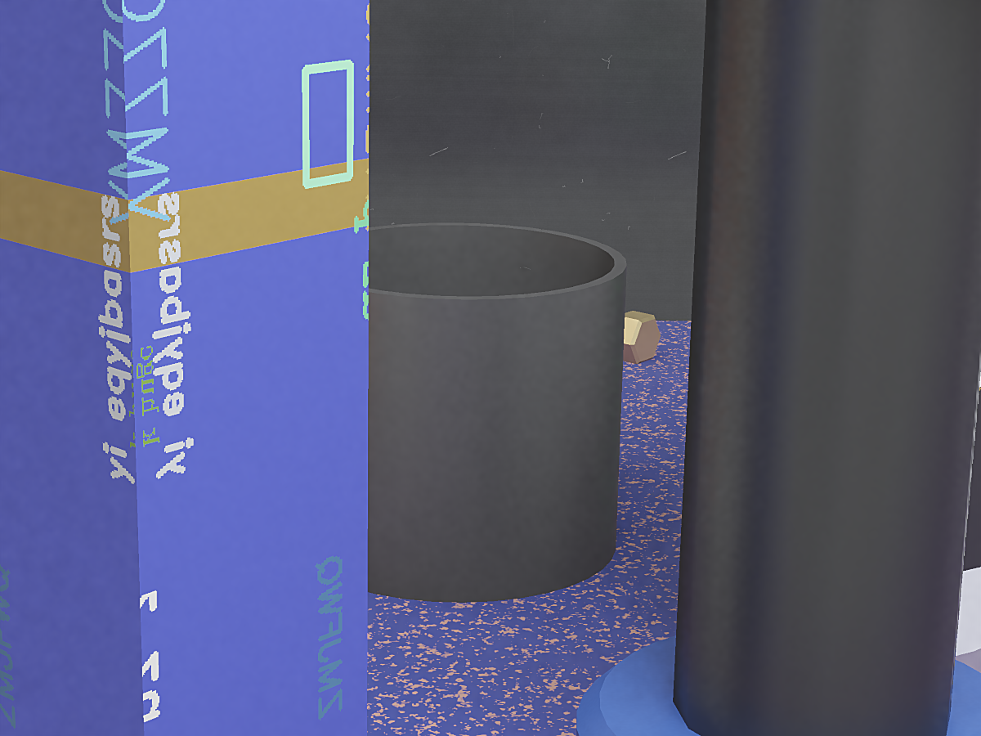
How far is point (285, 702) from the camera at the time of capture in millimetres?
283

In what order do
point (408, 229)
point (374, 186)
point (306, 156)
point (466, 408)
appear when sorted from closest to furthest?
point (306, 156) → point (466, 408) → point (408, 229) → point (374, 186)

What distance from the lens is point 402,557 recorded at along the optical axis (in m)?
0.50

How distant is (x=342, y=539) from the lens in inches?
11.22

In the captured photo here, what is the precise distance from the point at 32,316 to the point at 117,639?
43mm

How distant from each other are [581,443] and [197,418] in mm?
250

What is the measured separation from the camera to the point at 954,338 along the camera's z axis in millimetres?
329

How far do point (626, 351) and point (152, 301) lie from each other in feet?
1.51

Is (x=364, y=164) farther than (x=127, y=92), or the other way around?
(x=364, y=164)

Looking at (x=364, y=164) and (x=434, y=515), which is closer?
(x=364, y=164)

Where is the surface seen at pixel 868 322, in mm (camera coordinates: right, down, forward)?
(59, -7, 322)

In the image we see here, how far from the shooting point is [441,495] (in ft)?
1.62

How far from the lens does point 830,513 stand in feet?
1.09

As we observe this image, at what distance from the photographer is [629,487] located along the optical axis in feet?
1.91

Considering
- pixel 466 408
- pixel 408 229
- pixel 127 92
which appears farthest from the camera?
pixel 408 229

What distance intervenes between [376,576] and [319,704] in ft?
0.70

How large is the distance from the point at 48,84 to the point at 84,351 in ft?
0.11

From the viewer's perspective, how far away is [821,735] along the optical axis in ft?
1.12

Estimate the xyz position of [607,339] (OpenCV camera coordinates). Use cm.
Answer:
(2.9, -0.7, 50.4)

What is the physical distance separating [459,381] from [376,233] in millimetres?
80

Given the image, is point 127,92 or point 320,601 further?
point 320,601

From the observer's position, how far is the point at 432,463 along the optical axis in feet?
1.61

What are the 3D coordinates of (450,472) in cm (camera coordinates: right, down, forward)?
(-0.9, 2.5, 49.1)
